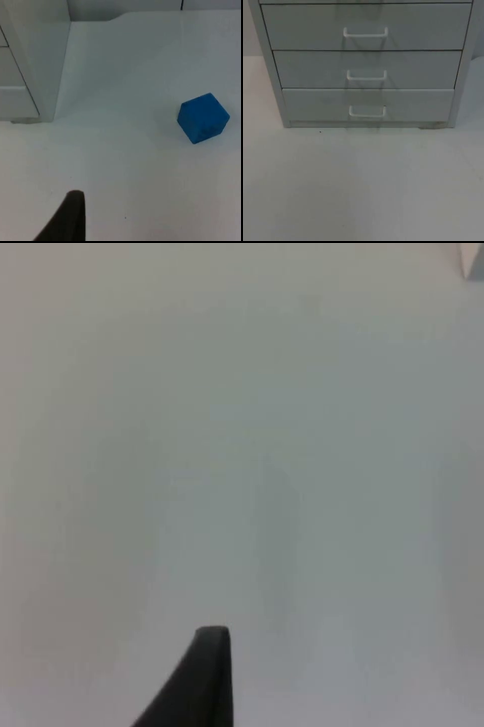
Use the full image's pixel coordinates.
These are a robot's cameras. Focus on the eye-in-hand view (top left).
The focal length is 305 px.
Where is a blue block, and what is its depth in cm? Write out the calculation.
Location: (203, 118)
Edge pixels: (181, 126), (224, 109)
Apparent size = √((224 − 181)² + (126 − 109)²) = 46 px
Physical size ≈ 6.9 cm
Distance from the camera = focal length × physical size ÷ apparent size = 305 × 6.9 ÷ 46 = 45.8 cm
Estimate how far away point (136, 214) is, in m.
0.424
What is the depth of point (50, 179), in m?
0.463
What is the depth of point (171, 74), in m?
0.559
